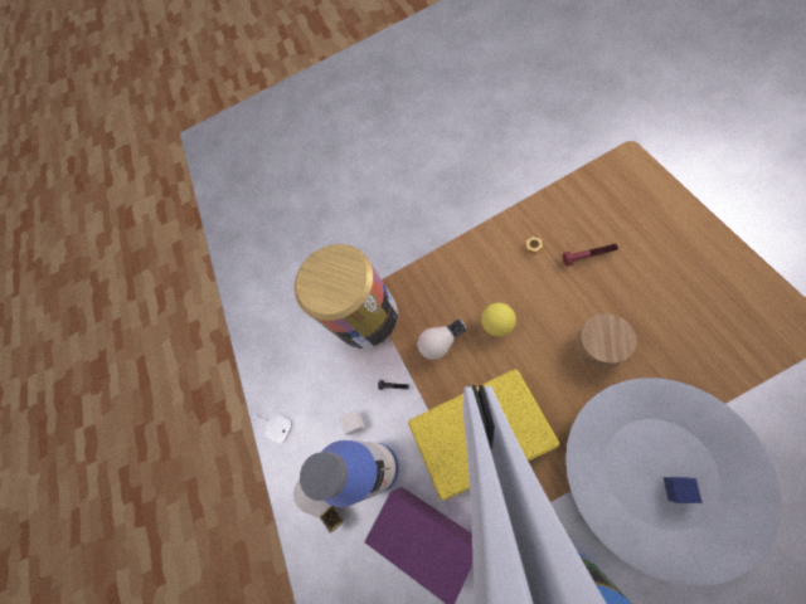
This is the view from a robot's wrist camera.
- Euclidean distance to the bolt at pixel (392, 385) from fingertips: 11 inches
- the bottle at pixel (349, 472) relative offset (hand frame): Left by 2 inches, down by 6 inches, forward by 4 inches
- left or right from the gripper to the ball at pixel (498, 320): Right
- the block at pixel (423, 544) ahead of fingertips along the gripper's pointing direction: 4 inches
